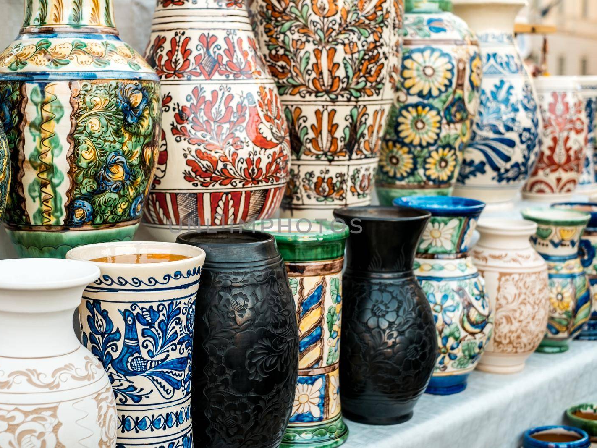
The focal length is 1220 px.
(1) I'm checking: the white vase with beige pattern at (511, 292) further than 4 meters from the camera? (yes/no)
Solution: No
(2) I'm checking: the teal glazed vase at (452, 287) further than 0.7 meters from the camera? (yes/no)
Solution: Yes
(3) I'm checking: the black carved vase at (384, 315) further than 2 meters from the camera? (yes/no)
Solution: No
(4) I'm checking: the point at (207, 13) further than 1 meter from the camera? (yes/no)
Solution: Yes
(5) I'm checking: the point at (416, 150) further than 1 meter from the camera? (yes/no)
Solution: Yes
